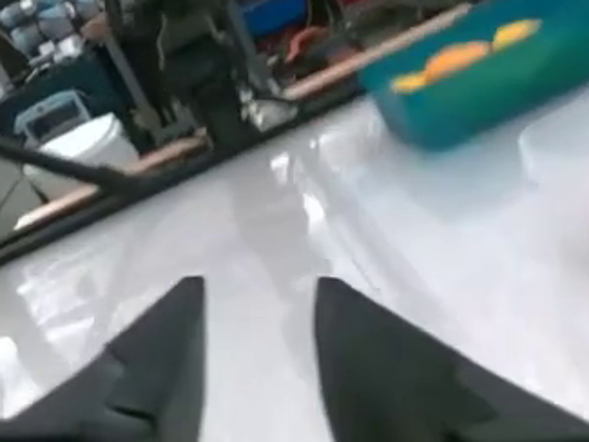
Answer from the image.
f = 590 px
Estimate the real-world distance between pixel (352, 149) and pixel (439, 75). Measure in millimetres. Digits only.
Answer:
139
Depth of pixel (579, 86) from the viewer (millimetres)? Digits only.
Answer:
527
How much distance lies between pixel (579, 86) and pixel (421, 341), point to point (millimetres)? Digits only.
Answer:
512
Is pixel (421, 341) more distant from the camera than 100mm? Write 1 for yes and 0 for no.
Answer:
0
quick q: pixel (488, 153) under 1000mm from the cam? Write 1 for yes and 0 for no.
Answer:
1
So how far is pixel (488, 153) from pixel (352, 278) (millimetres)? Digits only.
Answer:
167
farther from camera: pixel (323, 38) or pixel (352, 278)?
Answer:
pixel (323, 38)
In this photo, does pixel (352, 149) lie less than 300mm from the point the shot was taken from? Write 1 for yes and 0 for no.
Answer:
0
